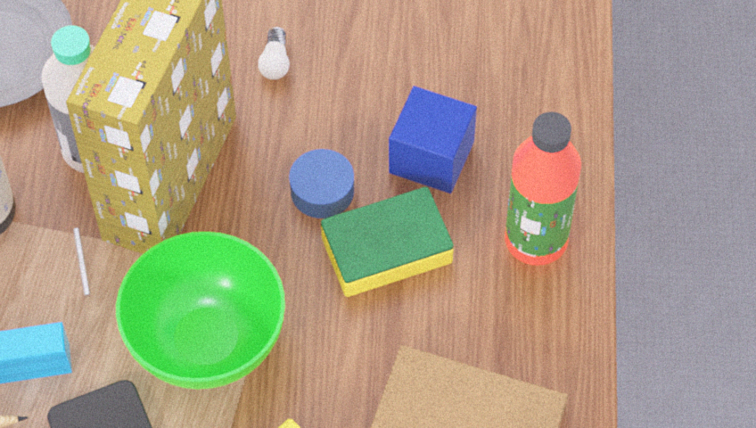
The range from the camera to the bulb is 1.66 meters.
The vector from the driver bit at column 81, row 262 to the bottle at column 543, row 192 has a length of 0.40 meters.
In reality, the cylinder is 0.05 meters wide.
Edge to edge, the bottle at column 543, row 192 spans 0.05 meters.
